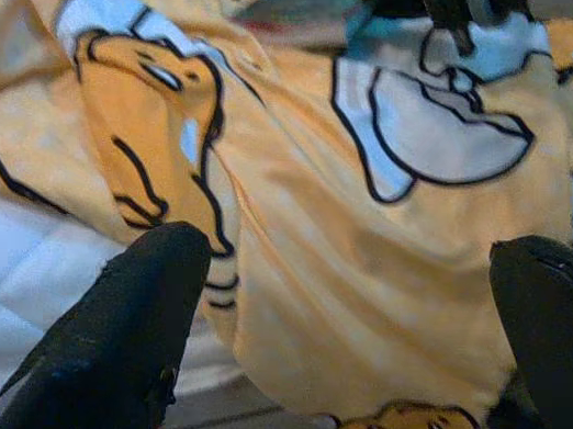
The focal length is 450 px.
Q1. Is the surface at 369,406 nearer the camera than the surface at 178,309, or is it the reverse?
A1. The surface at 178,309.

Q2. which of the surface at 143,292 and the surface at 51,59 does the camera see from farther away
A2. The surface at 51,59.

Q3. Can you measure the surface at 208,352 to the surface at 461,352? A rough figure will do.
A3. About 0.20m.

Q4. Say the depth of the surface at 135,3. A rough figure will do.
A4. About 0.36m.

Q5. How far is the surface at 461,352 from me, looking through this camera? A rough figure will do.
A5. About 0.35m.

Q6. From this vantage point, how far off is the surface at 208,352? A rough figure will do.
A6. About 0.36m.

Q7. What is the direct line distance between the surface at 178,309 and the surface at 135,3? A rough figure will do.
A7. About 0.35m.

